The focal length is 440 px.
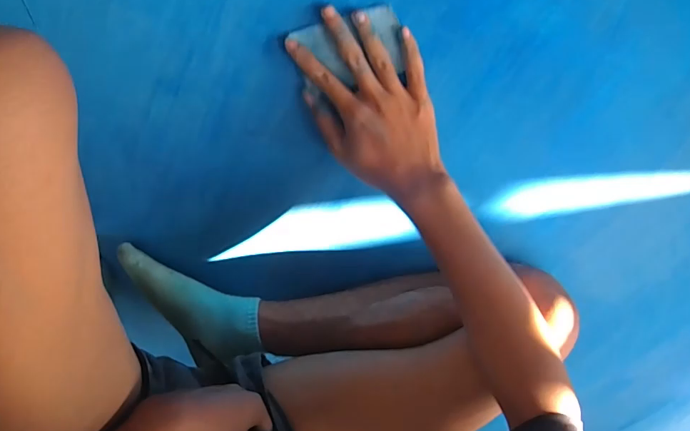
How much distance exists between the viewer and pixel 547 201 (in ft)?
1.407

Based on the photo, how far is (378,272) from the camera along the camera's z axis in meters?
0.526

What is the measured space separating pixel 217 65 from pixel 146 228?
0.830 ft

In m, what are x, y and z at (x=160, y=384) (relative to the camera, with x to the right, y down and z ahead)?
(-0.176, 0.164, 0.376)

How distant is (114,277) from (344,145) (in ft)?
1.328

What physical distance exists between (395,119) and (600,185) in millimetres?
240

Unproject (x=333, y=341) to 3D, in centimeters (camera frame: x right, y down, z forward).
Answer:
(-1.1, 14.3, 48.6)

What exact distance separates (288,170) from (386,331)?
0.200 metres

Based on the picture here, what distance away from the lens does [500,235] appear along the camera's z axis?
0.456 metres

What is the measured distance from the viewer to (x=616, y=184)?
0.409 meters

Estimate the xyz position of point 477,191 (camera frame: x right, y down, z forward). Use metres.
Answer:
(0.135, -0.026, 0.431)

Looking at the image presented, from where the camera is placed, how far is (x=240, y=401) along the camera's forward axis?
1.143ft

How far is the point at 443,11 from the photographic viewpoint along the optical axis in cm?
34.1

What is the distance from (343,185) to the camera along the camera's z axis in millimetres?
461

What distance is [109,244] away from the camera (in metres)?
0.546

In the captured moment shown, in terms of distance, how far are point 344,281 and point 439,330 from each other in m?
0.151

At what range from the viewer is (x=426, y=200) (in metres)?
0.375

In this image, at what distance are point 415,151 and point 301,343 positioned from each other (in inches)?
10.43
